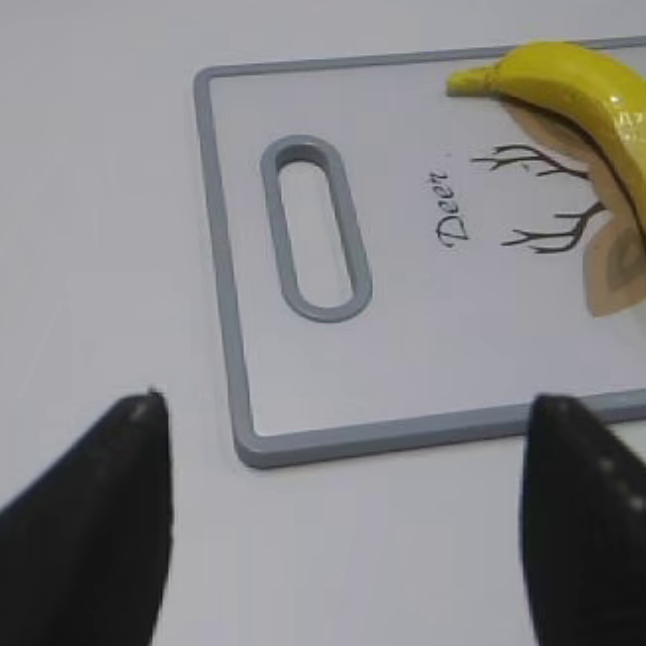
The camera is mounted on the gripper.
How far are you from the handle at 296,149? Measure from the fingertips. Approx. 36.3 centimeters
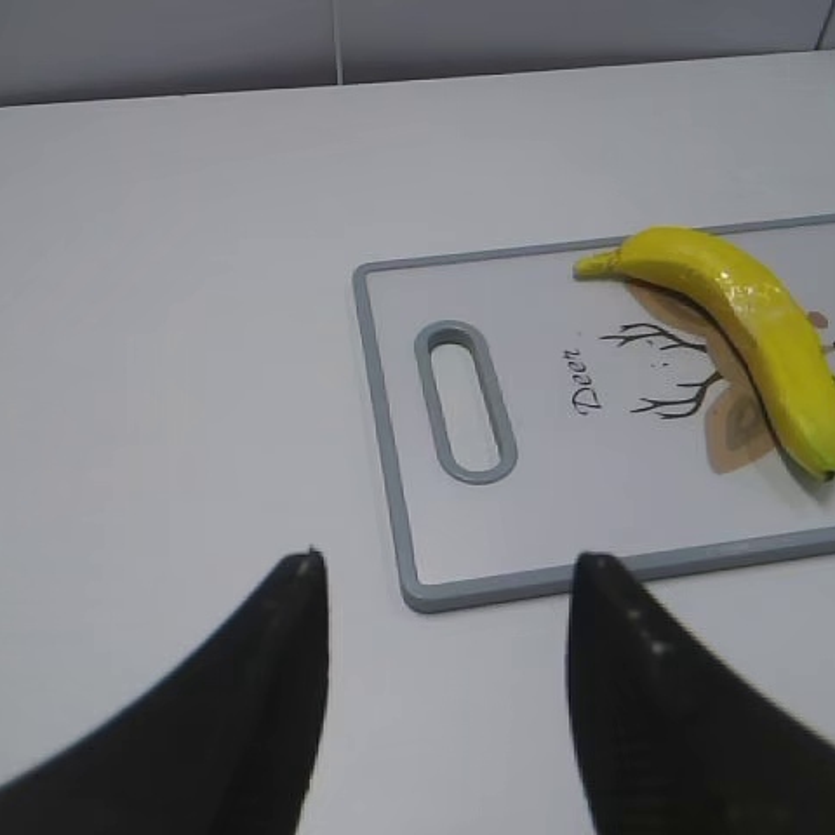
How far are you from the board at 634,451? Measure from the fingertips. Approx. 31.6 centimeters
